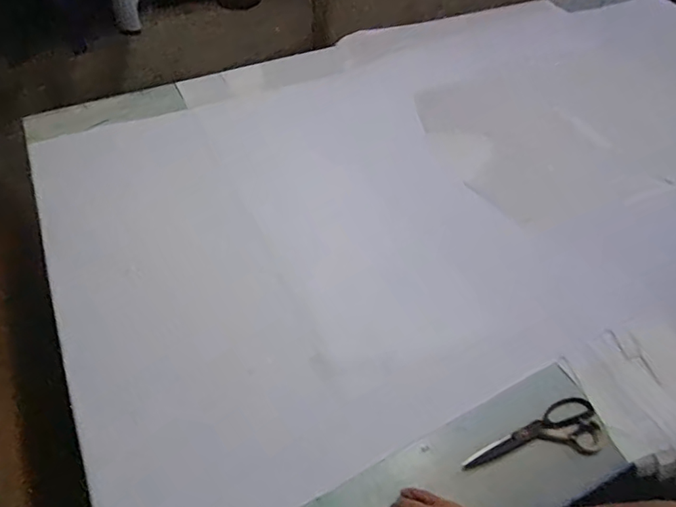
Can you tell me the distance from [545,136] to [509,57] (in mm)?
207

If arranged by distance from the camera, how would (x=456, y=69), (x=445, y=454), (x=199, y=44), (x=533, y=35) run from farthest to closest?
1. (x=199, y=44)
2. (x=456, y=69)
3. (x=533, y=35)
4. (x=445, y=454)

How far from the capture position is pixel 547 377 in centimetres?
81.3

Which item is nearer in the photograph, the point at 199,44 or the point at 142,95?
the point at 142,95

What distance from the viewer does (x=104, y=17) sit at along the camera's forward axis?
144.4cm

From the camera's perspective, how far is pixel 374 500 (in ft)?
2.30

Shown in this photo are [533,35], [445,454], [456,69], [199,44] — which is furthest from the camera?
[199,44]

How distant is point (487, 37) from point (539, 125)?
24.6 centimetres

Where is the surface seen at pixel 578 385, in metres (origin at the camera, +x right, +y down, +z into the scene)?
(0.375, 0.205, 0.805)

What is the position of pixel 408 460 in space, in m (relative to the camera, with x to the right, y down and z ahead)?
(0.099, 0.291, 0.725)

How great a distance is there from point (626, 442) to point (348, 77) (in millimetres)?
1101

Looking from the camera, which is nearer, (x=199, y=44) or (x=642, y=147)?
(x=642, y=147)

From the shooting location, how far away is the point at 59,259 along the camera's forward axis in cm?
92.9

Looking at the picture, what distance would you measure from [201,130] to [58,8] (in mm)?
664

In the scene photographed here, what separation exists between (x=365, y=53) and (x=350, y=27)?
648 millimetres

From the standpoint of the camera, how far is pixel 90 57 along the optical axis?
1.50m

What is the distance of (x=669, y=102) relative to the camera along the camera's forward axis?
1118 mm

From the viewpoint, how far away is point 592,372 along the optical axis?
2.702ft

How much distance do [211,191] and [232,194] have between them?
0.04m

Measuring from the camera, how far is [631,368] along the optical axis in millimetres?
828

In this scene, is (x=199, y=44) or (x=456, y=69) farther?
(x=199, y=44)

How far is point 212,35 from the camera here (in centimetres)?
180.9

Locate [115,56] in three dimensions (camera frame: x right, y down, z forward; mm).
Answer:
(-646, -572, 1501)
